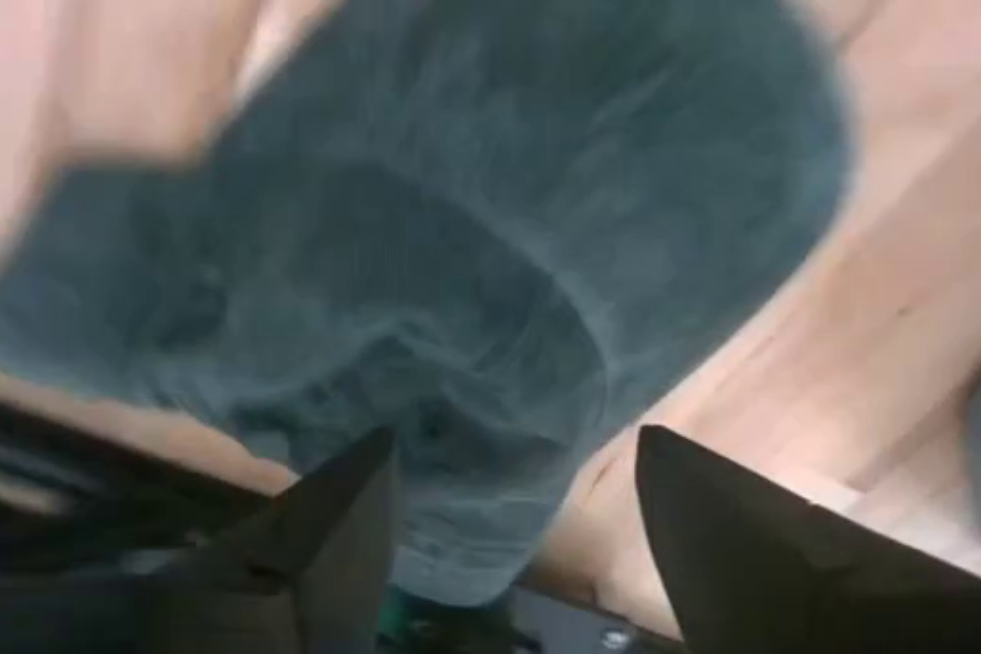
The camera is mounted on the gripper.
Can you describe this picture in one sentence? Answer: A dark grey-green, soft-looking item with a rounded end lies on a wooden surface, with two dark gripper jaws reaching in from the bottom.
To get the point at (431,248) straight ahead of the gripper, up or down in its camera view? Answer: up
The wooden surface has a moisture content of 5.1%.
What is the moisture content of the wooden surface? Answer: 5.1%
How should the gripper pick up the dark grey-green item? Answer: Pinch a raised fold or edge gently and lift it slowly.
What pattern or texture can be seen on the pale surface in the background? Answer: Wood grain
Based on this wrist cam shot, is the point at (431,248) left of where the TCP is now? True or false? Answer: true
